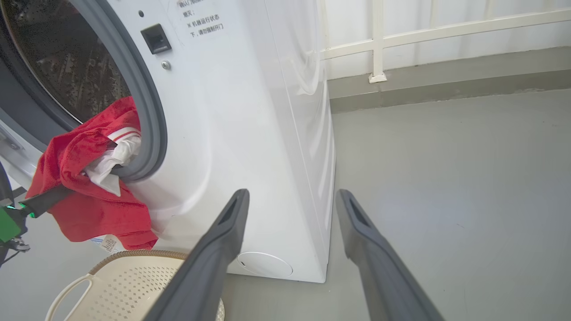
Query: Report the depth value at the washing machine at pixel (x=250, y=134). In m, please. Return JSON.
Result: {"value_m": 0.216}
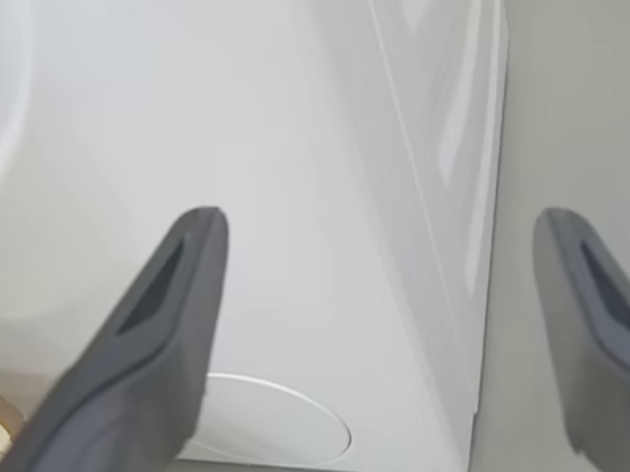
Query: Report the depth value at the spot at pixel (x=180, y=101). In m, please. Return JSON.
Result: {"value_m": 0.246}
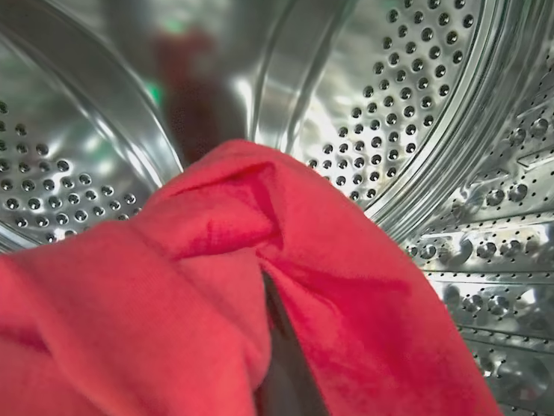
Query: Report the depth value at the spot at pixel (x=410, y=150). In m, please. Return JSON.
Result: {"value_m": 0.320}
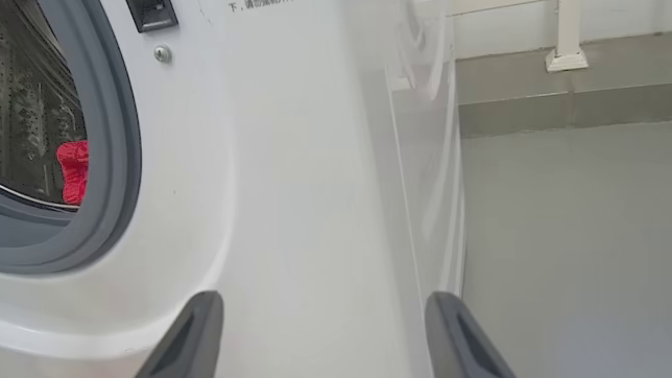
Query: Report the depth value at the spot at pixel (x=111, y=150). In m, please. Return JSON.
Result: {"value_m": 0.293}
